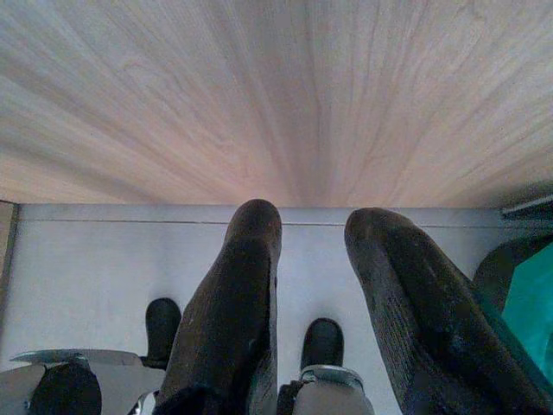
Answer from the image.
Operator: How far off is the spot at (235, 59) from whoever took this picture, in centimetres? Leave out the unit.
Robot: 18.4
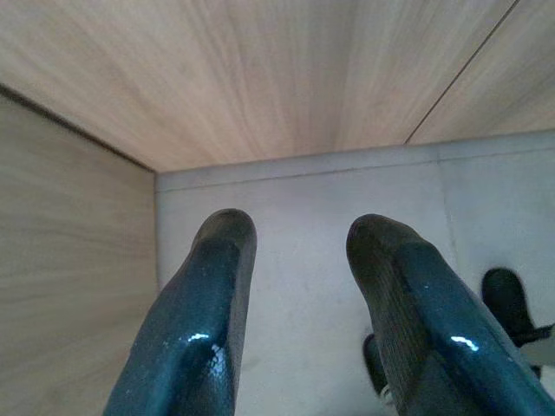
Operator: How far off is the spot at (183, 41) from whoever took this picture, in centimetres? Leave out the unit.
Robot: 30.8
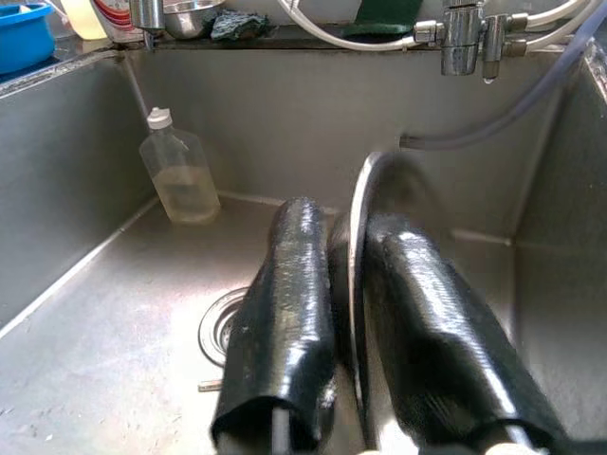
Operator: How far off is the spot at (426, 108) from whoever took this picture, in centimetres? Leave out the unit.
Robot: 40.3
